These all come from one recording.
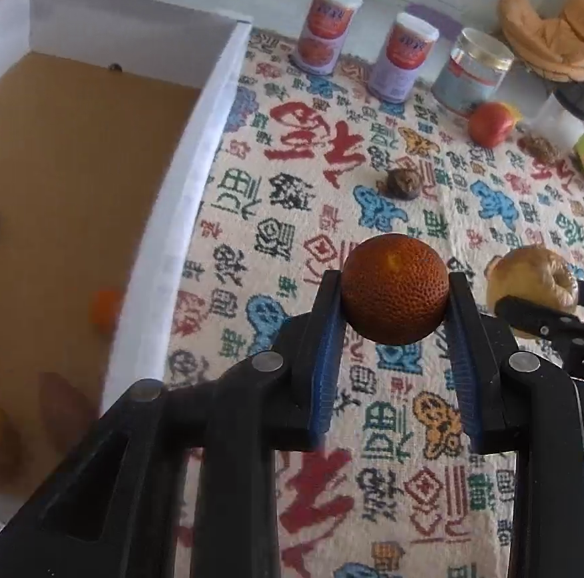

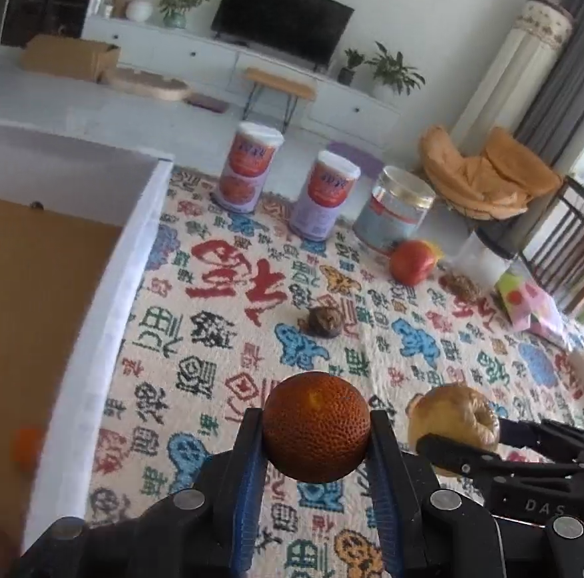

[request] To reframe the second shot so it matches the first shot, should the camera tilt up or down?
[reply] down
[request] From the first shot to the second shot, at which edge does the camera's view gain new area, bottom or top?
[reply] top
